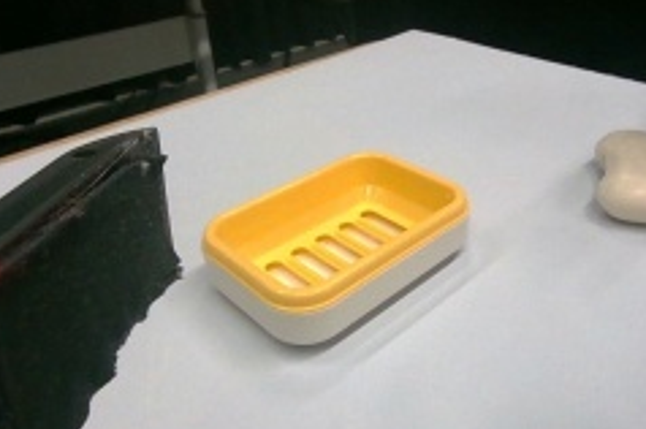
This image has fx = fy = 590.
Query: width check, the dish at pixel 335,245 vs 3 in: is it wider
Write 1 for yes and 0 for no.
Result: 1
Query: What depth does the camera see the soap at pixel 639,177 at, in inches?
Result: 14.0 in
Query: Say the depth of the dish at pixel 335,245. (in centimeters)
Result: 33.8 cm
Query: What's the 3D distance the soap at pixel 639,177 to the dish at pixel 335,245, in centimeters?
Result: 18.6 cm
